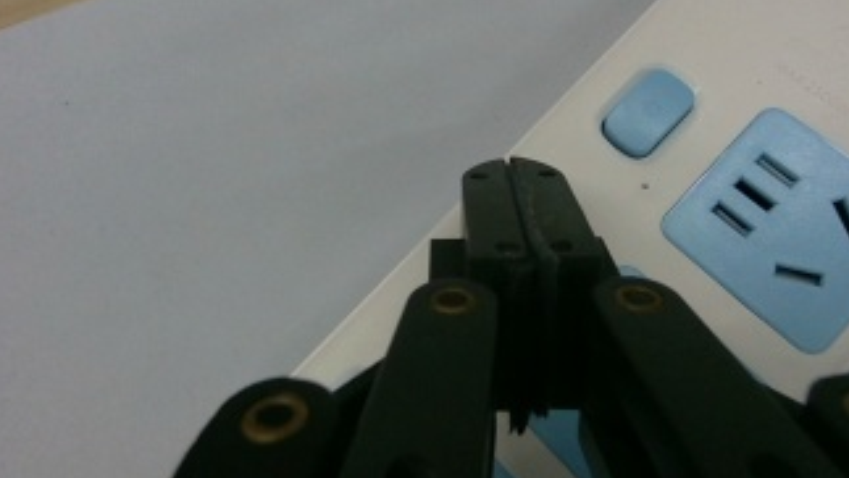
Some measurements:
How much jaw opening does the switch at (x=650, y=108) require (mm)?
12 millimeters
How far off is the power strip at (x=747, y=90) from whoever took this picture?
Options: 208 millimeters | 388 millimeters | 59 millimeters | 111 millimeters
111 millimeters
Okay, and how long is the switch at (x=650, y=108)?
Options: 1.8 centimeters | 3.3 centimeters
1.8 centimeters
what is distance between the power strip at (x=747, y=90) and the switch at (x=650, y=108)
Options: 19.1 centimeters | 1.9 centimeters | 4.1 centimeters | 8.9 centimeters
1.9 centimeters
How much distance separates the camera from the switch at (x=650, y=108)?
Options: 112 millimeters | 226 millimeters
112 millimeters
